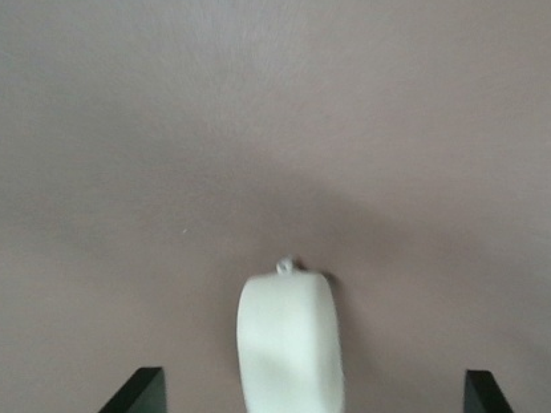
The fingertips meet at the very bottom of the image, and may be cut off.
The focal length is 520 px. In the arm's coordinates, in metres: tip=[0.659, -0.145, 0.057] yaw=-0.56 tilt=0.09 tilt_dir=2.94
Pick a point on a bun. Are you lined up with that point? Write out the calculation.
Bun: pixel (291, 353)
Going straight down, the gripper lands at: (322, 373)
Gap right in the picture ≈ -0.011 m
Gap up in the picture ≈ 0.007 m
Picture right, in the arm's axes = (cos(yaw), sin(yaw)) = (cos(-0.56), sin(-0.56)) = (0.847, -0.531)
Picture up, in the arm's axes = (-sin(yaw), cos(yaw)) = (0.531, 0.847)
Move = gap right · picture right + gap up · picture up = -0.011 · (0.847, -0.531) + 0.007 · (0.531, 0.847) = (-0.006, 0.012) m
Goal = tip + move = (0.659, -0.145) + (-0.006, 0.012) = (0.653, -0.133) m
Distance to move = √((-0.006)² + 0.012²) = 0.013 m
Lined up (within 0.02 m)? 0.013 < 0.02, so yes
